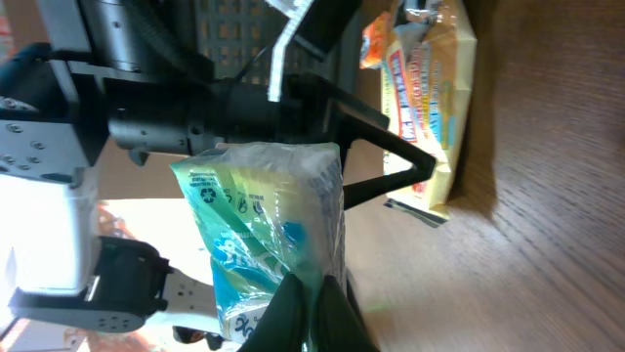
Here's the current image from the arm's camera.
depth from camera for the green packet at 264,225
I need it in centimeters. Round it. approximately 9 cm
Check whether the distance from the camera to the spot at 604,31 exceeds 10 cm. (Y/N) Y
How far is the spot at 442,203 from me, looking through this camera? I need it in centimeters. Round it. approximately 26 cm
Is the spot at 347,45 in front of the spot at 32,117, as seen from the camera? (Y/N) N
Give me the range from the camera to the spot at 183,92. I need it in centimeters. Round it. approximately 20 cm
The spot at 605,70 — depth? I need it in centimeters. Round it. approximately 15 cm
Please report the distance between the lens and the spot at 147,46. I need it in centimeters. Round it. approximately 17 cm
